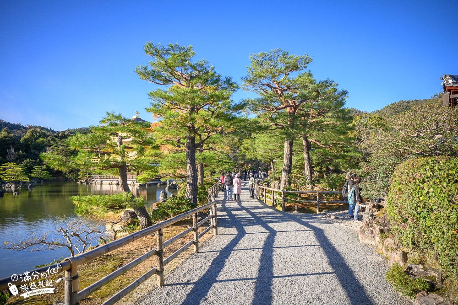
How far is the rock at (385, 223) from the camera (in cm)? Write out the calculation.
Edges: (382, 216), (389, 233)
True size ≈ 37.4 cm
Size in pixels = √((389 − 382)² + (233 − 216)²) = 18 px
Focal length ≈ 260 px
Distance = focal length × true size / size in pixels = 260 × 37.4 / 18 = 540.2 cm
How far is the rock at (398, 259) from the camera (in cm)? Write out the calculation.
Edges: (388, 259), (407, 259)
True size ≈ 29.3 cm
Size in pixels = 407 − 388 = 19 px
Distance = focal length × true size / size in pixels = 260 × 29.3 / 19 = 400.9 cm
